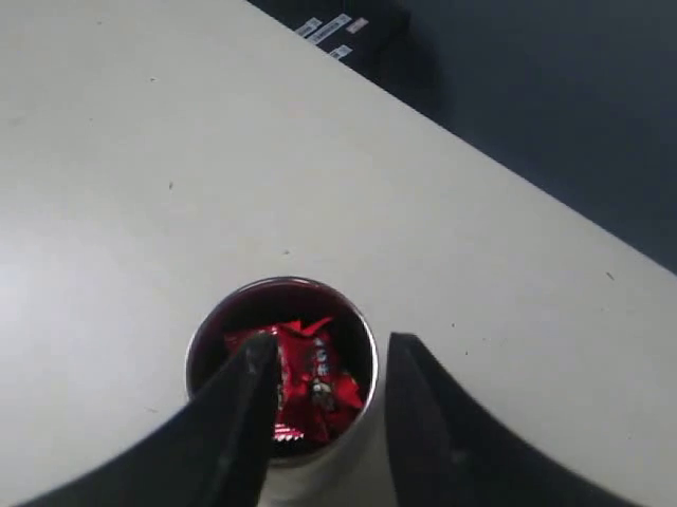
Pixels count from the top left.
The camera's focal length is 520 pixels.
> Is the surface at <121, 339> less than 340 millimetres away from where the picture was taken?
yes
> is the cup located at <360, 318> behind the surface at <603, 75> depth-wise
no
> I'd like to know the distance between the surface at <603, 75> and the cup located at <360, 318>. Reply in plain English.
I get 520 millimetres.
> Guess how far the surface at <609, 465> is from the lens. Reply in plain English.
I'd say 230 millimetres.
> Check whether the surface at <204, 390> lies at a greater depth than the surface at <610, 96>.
no
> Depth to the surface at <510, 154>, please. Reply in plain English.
Roughly 740 millimetres.
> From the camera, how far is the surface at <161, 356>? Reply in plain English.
The surface at <161, 356> sits about 255 millimetres away.
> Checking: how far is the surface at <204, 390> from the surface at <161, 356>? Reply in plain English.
I get 182 millimetres.
